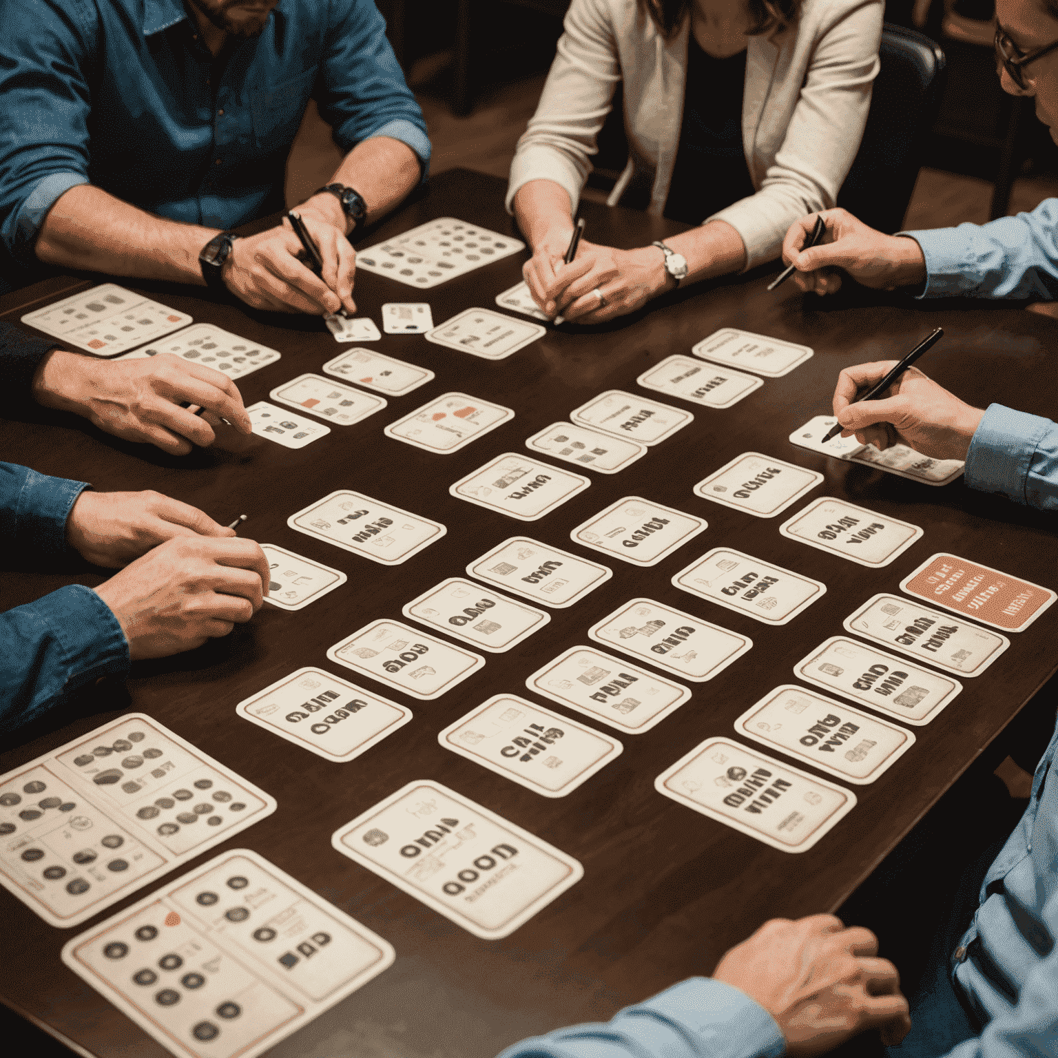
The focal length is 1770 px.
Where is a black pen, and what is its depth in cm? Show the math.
Location: (891, 377)
Opposite edges: (821, 442), (943, 328)
Size in pixels = sqrt((943 - 821)**2 + (442 - 328)**2) = 167 px
Physical size ~ 11.2 cm
Depth = focal length * physical size / size in pixels = 1770 * 11.2 / 167 = 118.7 cm
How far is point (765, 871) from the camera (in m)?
0.902
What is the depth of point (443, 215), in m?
1.516
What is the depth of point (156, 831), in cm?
91.7
